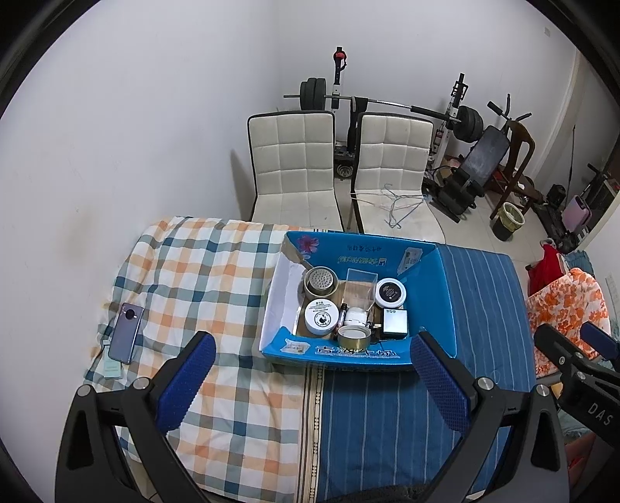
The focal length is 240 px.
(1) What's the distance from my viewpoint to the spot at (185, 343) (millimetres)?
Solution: 457 millimetres.
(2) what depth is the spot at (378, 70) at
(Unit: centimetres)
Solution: 143.6 centimetres.
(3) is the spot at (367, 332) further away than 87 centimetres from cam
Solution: No.
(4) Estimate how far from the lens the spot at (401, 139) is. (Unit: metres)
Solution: 0.986 metres.
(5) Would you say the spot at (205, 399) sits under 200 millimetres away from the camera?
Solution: No.
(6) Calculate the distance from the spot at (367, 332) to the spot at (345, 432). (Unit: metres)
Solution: 0.206 metres.
